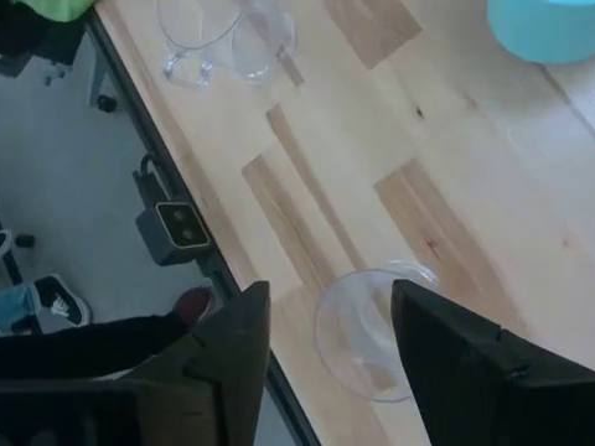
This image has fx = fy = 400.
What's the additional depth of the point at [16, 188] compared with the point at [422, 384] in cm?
around 165.3 cm

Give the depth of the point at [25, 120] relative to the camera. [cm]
around 171.6 cm

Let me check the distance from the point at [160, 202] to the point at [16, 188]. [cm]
around 181.7 cm

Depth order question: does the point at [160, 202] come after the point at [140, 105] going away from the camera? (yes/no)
no

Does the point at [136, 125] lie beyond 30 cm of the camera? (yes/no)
yes

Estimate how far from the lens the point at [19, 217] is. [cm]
around 173.4 cm

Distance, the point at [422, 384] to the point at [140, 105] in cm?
around 38.4 cm

